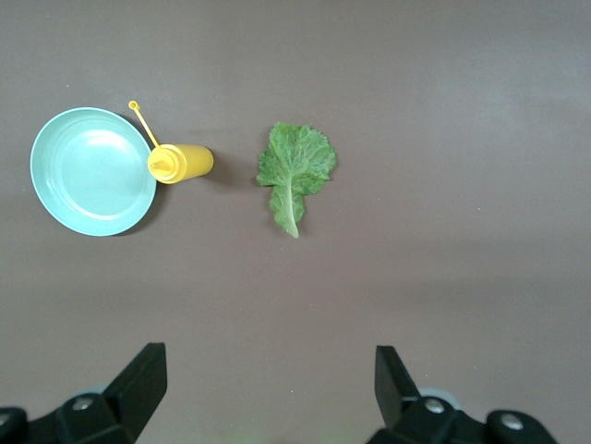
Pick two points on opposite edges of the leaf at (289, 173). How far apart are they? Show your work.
Physical size ≈ 13.8 cm
Edge pixels: (271, 208), (314, 129)
Size in pixels = √((314 - 271)² + (208 - 129)²) = 90 px
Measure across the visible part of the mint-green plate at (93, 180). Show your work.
Physical size ≈ 19.8 cm
Edge pixels: (80, 108), (103, 235)
Size in pixels = √((103 - 80)² + (235 - 108)²) = 129 px
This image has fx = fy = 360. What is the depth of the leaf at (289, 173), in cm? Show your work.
Depth = focal length · physical size / size in pixels = 360 · 13.8 / 90 = 55.2 cm
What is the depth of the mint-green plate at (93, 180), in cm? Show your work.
Depth = focal length · physical size / size in pixels = 360 · 19.8 / 129 = 55.3 cm
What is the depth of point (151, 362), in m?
0.134
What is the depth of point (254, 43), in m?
0.533
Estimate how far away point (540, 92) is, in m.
0.534
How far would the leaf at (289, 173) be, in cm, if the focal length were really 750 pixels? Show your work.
Depth = focal length · physical size / size in pixels = 750 · 13.8 / 90 = 115.0 cm
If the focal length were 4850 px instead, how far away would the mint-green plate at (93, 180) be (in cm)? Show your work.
Depth = focal length · physical size / size in pixels = 4850 · 19.8 / 129 = 744.4 cm
